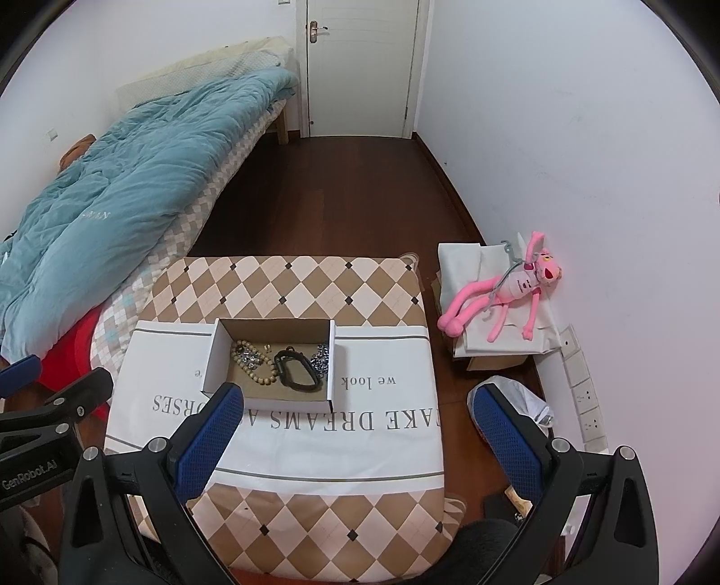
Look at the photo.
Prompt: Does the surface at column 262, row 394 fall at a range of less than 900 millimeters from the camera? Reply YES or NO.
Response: YES

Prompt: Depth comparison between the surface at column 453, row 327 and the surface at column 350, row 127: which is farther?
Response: the surface at column 350, row 127

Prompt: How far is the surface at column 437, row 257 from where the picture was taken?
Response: 1229 millimeters

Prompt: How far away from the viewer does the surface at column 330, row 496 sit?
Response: 311 millimeters

